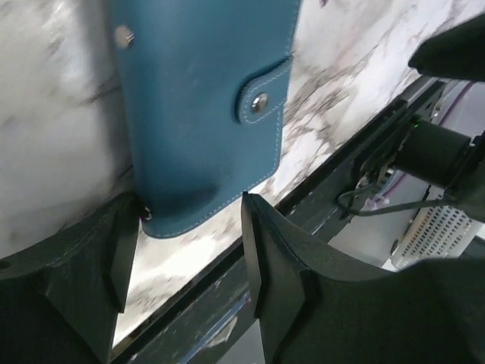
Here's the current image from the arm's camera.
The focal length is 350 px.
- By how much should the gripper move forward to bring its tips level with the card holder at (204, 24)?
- 19 millimeters.
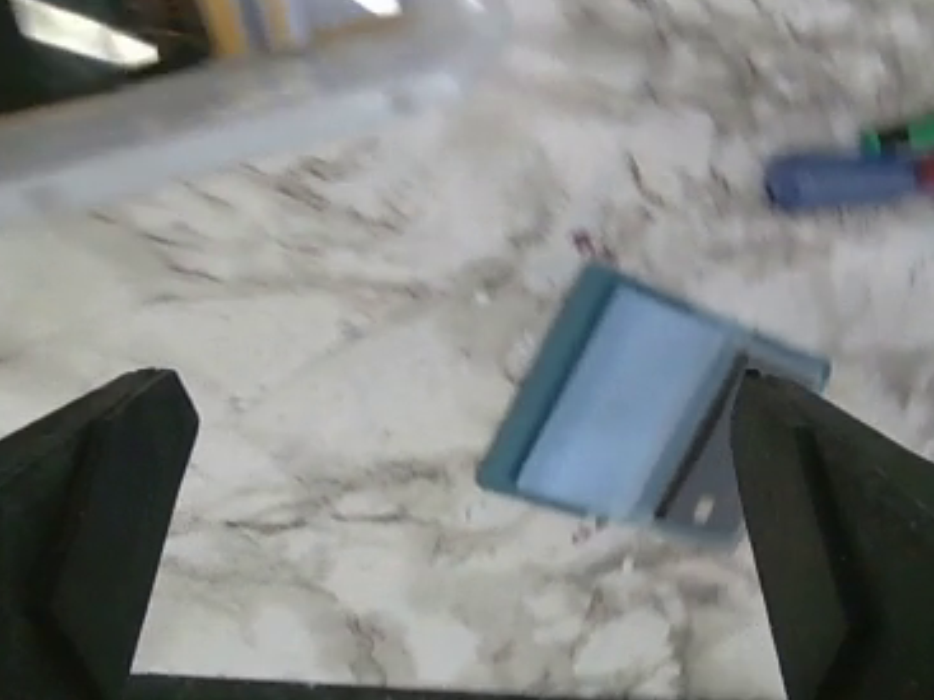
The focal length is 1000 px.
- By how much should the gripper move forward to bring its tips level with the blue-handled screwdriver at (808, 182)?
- 212 millimeters.
